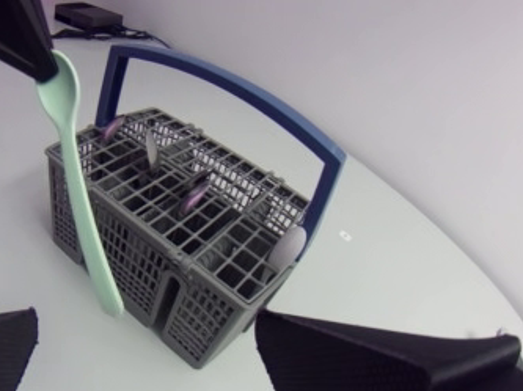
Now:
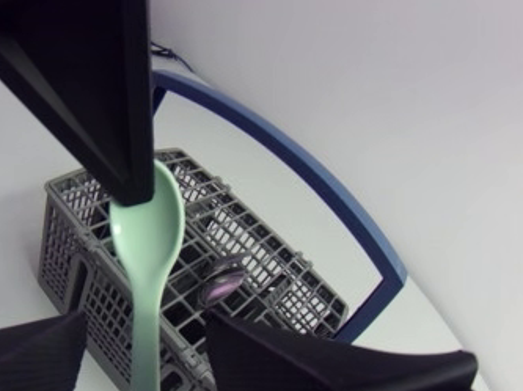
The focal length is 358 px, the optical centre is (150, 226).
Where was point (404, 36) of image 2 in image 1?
out of view
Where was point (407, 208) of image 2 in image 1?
[390, 135]
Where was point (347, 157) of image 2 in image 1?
[325, 98]
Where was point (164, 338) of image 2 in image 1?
[154, 246]
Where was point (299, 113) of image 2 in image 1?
[273, 67]
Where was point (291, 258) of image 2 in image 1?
[263, 177]
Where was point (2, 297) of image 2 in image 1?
[24, 259]
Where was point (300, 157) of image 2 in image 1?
[233, 81]
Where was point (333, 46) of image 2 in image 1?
out of view
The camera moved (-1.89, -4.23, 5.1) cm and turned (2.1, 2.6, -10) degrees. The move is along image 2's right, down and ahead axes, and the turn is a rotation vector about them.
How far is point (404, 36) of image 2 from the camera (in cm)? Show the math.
Match in image 1: out of view, so can't triangulate
Depth by eye ≈ 46.9 cm
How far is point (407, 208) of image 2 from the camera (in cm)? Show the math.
Match in image 1: (390, 135)
Lens distortion: too large to triangulate
Depth by eye ≈ 56.1 cm
